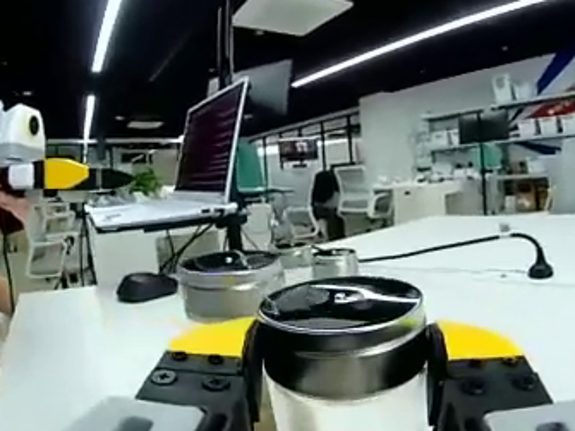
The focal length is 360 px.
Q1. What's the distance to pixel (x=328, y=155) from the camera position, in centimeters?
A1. 569.5 centimeters

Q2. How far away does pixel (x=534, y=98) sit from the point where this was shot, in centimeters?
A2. 393.5 centimeters

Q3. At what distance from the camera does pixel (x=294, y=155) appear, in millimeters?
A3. 5504 millimeters

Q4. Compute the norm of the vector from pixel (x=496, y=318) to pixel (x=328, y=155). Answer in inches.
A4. 216.6 inches

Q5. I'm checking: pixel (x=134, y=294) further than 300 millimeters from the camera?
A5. Yes

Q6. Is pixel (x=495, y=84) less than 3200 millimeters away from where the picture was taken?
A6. No

